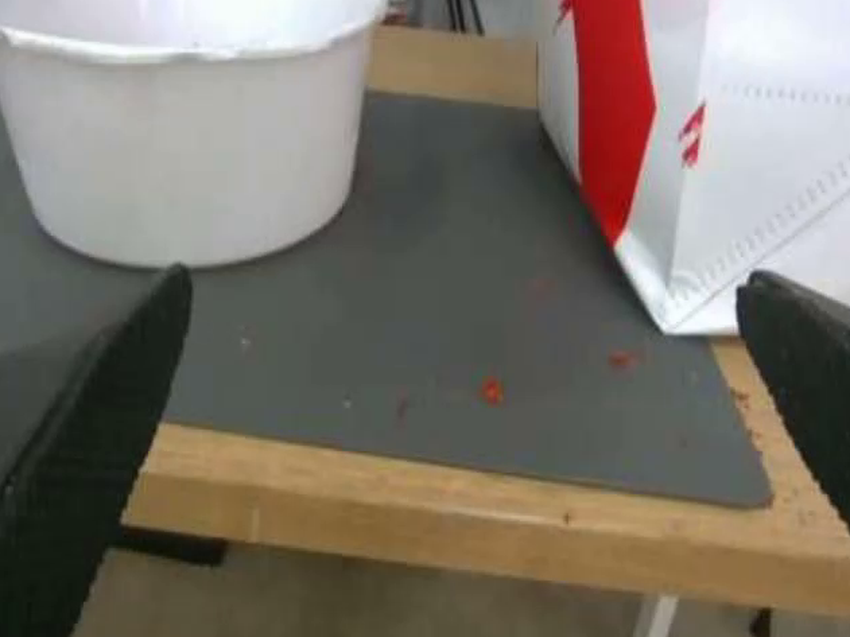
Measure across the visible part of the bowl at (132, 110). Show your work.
True span ≈ 17.9 cm
Edges: (0, 110), (360, 110)
Apparent span = 360 - 0 = 360 px
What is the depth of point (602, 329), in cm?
32.7
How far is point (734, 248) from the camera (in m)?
0.313
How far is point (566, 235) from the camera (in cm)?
41.1
